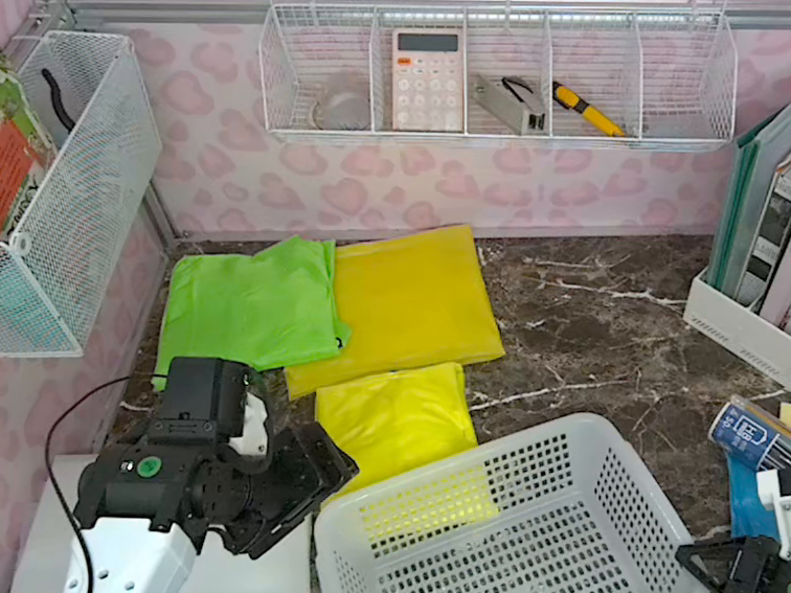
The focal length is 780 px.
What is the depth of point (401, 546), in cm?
89.0
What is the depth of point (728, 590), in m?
0.68
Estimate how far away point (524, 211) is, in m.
1.24
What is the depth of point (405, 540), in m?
0.89
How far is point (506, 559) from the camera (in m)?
0.89
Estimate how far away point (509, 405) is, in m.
1.04
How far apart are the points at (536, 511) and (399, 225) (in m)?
0.54
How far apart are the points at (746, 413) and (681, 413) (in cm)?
10.4
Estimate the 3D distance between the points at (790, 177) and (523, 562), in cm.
55.0
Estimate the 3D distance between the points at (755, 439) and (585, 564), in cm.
24.9
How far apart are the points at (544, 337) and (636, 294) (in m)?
0.16
